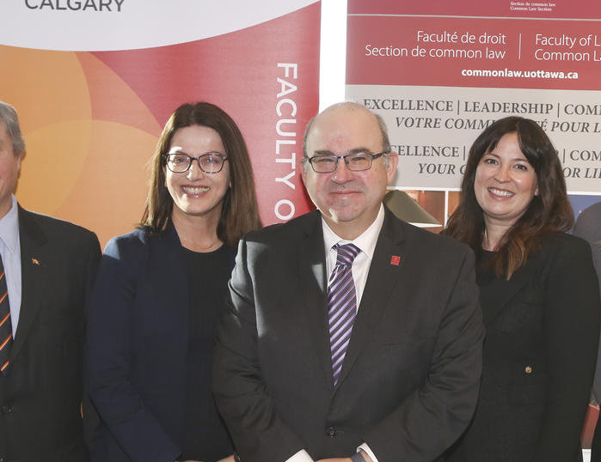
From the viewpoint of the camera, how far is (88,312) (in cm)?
229

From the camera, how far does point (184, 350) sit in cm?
222

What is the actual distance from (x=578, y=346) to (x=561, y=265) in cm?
24

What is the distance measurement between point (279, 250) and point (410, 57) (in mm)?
1702

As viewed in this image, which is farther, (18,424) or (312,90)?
(312,90)

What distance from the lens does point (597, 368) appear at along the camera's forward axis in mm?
2445

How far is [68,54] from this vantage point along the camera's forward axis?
10.4 ft

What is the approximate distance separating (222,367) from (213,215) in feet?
1.93

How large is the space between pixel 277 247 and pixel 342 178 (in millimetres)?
266

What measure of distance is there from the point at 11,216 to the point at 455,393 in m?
1.46

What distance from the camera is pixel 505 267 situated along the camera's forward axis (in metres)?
2.20

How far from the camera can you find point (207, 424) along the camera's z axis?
2234 millimetres

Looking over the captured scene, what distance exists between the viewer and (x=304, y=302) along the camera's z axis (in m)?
1.94

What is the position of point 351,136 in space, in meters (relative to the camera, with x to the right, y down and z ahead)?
(0.14, -0.26, 2.01)

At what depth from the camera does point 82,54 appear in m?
3.17

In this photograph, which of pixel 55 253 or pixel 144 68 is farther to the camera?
pixel 144 68

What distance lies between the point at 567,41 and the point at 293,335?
2.24 metres

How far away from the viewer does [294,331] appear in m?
1.90

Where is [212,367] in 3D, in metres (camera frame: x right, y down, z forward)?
(-0.25, 0.39, 2.06)

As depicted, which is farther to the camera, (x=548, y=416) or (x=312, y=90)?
(x=312, y=90)

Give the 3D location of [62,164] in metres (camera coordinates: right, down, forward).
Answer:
(-1.03, -0.29, 3.18)
